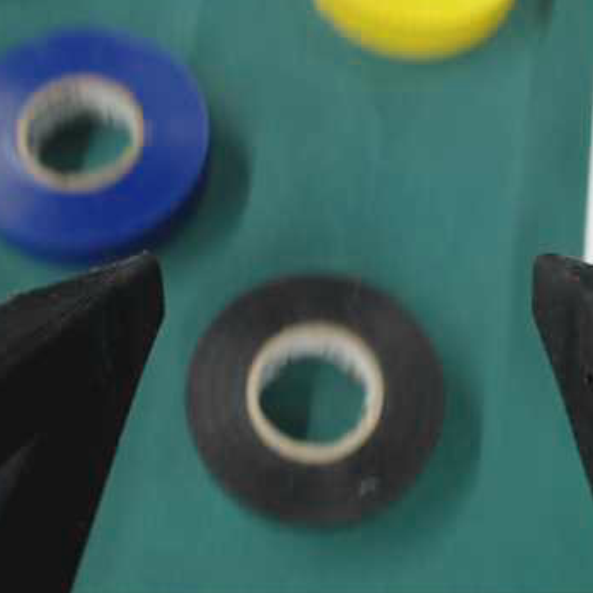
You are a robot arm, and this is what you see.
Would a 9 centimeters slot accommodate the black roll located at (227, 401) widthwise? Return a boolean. True
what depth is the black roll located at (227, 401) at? 29.5 centimeters.
